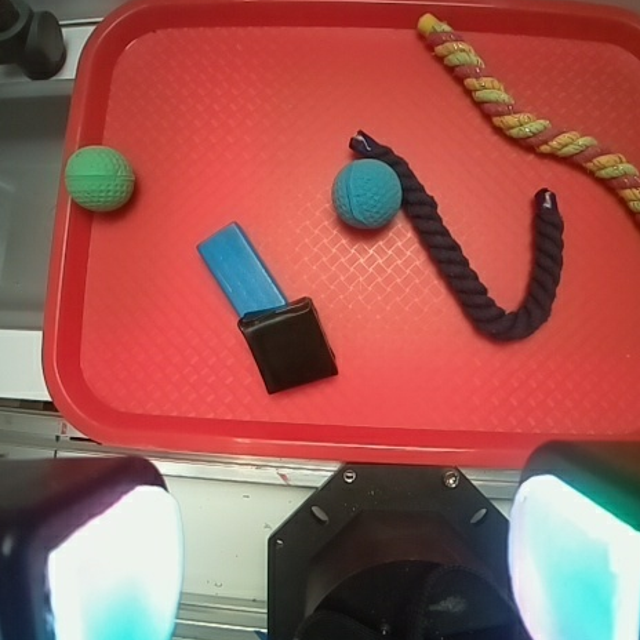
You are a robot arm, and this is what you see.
Question: Is the blue ball at (366,195) narrow enough to fit between fingers with a 4 inches opening?
Answer: yes

Question: Horizontal position check: is the blue ball at (366,195) right or left of the flat blue block at (237,268) in the image?
Answer: right

Question: Image question: is the red tray at (188,68) up or down from the blue ball at (366,195)?
Answer: up

Question: What 3D move in camera directions (left/right, up/down, forward/back) takes the black box at (288,345) to the position of the blue ball at (366,195)? [inches] Use signs: + is right and down and forward.
Answer: 1.8, -3.5, 0.0

